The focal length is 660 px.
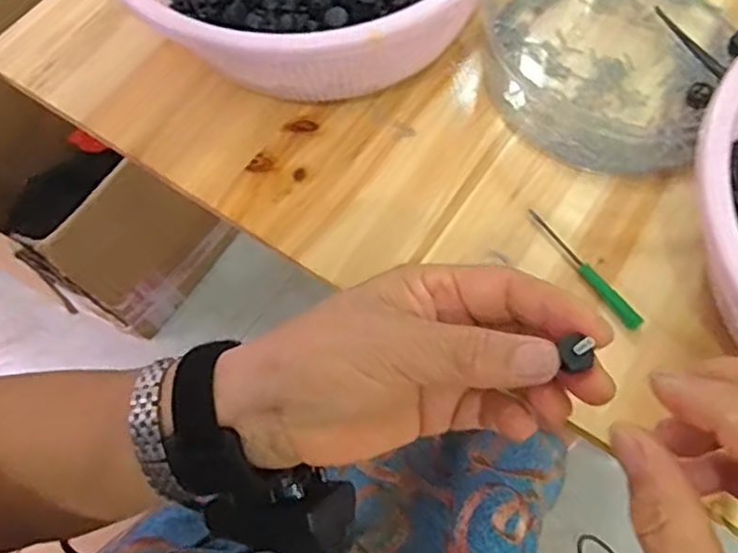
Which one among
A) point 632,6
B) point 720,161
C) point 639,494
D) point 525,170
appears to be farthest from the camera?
point 632,6

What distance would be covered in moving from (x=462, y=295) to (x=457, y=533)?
0.411 m

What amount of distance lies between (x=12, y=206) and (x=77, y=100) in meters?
0.928

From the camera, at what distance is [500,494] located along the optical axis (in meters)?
0.624

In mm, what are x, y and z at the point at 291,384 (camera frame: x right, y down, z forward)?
(-29, 41, 250)

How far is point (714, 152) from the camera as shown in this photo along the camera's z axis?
12.32 inches

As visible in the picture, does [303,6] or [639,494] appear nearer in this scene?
[639,494]

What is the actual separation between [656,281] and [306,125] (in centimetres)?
26.0

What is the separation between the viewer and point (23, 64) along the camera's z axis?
1.724 feet

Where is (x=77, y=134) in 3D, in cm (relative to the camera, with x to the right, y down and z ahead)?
(-56.1, -27.6, 130.7)

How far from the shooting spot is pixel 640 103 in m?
0.440

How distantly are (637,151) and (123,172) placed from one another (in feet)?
2.400

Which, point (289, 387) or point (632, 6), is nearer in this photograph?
point (289, 387)

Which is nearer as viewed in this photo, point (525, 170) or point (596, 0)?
point (525, 170)

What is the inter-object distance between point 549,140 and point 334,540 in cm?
29.0

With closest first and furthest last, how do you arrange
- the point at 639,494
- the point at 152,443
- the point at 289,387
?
the point at 639,494 < the point at 289,387 < the point at 152,443

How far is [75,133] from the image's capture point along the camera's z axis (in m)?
1.320

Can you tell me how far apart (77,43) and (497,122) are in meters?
0.330

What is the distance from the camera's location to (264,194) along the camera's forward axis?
45.0 cm

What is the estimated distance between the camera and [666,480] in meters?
0.189

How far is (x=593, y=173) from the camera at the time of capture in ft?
1.394

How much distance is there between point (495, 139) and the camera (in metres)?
0.450

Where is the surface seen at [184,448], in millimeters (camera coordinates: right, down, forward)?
(-76, 71, 279)
